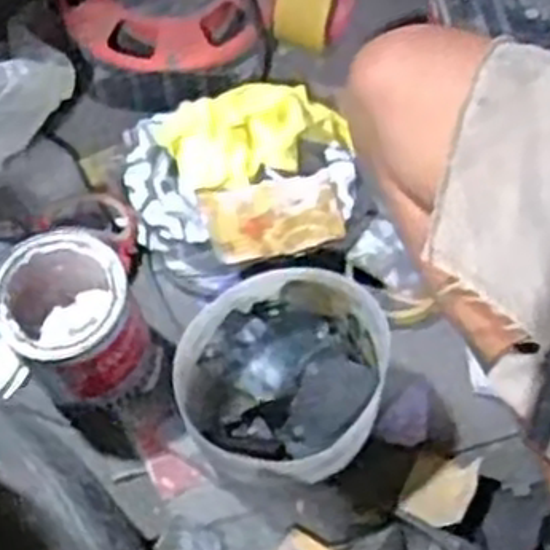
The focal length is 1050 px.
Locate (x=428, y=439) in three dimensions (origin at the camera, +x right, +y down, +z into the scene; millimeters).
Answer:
(125, 134, 849)

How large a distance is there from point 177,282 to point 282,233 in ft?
0.338

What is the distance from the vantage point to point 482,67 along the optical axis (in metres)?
0.688

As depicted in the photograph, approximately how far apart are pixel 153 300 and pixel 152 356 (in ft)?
0.187

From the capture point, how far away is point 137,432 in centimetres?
86.3

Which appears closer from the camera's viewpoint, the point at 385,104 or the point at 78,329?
the point at 385,104

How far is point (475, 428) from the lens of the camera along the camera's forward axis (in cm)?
85.2

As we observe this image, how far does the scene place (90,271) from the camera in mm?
852

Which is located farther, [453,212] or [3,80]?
[3,80]

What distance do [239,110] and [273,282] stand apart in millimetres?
172

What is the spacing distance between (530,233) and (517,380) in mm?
94

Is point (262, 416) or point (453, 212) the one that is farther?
point (262, 416)

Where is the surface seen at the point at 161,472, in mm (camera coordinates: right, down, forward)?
(-92, 161, 843)

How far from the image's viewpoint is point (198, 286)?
91.3 cm

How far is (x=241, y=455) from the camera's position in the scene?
2.629 ft

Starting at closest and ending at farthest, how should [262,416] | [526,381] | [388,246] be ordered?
[526,381]
[262,416]
[388,246]

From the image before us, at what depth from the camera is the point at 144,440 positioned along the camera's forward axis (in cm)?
85.9

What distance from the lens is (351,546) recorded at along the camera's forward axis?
2.630 feet

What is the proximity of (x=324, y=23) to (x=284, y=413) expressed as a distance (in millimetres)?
385

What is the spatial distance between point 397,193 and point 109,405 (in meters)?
0.317

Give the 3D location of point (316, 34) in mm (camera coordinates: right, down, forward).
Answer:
(38, -222, 989)

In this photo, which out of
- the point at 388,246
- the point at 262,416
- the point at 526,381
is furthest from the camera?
the point at 388,246

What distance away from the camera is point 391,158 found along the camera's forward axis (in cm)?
70.2
